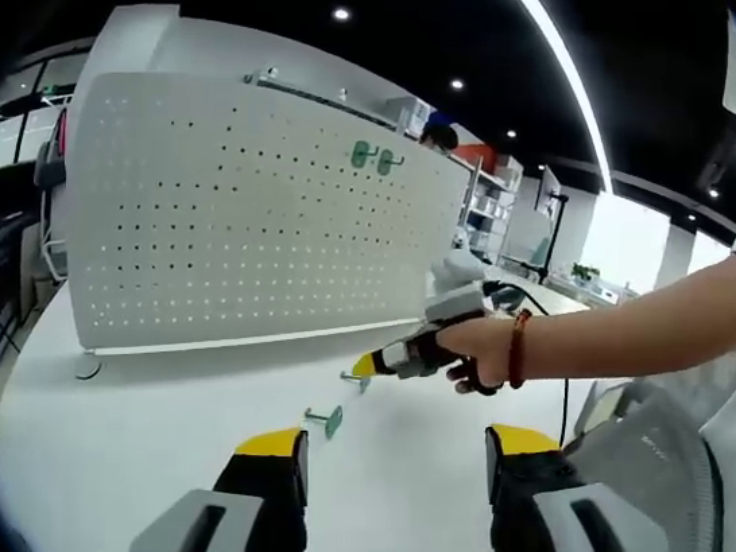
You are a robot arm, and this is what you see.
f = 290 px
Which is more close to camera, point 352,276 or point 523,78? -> point 352,276
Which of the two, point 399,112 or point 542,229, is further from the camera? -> point 542,229
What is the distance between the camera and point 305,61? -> approximately 2.30m
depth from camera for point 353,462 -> approximately 0.25m
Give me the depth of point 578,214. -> approximately 4.39m
